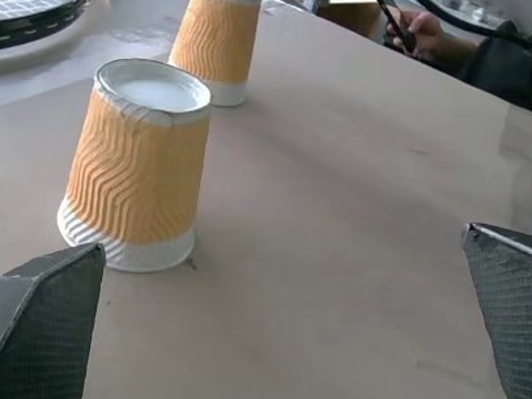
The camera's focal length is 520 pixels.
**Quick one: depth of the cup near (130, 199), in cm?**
Approx. 23 cm

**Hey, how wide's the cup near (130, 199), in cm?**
Approx. 6 cm

